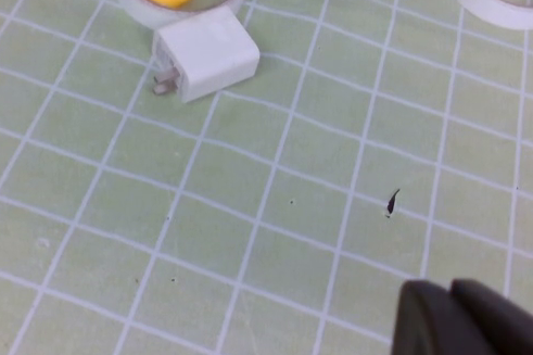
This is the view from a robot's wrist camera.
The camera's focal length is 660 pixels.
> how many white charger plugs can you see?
just one
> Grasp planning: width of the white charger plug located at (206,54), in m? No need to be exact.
I'd put it at 0.06 m.
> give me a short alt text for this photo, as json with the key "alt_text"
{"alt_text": "a white charger plug on a pale green surface with a grid of white lines"}
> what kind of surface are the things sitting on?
they're on a pale green surface with a grid of white lines.
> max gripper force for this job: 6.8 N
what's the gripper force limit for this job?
the gripper force is limited to 6.8 N.
